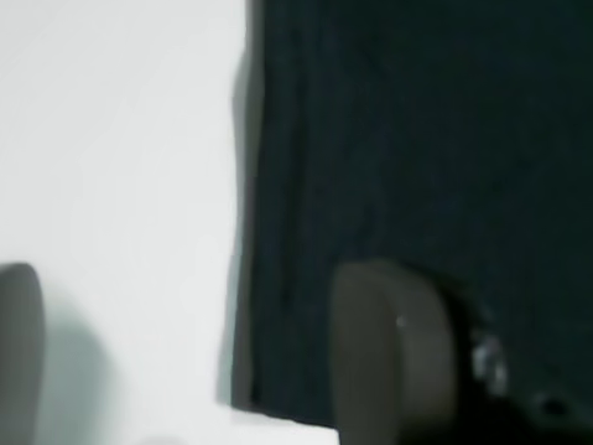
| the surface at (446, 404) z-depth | 3.1 inches |
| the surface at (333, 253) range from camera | 7.2 inches |
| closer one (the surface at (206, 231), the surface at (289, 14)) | The surface at (206, 231) |
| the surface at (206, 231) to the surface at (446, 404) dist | 4.2 inches |
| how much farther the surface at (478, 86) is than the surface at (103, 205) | 2.0 inches |
